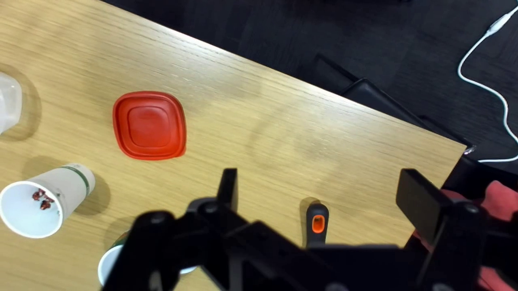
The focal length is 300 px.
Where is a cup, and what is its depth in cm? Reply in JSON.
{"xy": [40, 200], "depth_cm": 46.6}
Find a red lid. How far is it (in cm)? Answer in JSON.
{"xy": [148, 111], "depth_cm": 47.7}
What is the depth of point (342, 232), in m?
0.54
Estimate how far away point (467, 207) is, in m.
0.12
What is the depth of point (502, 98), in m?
1.20
